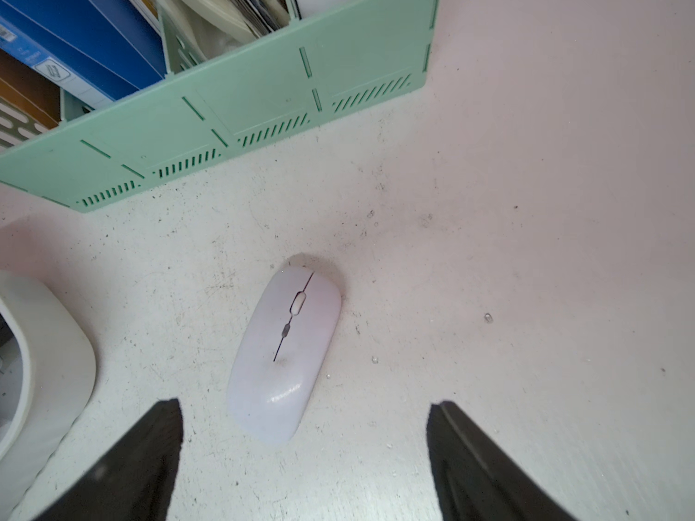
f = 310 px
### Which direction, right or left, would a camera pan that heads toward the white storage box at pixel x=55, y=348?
left

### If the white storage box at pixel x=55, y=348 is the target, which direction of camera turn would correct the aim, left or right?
left

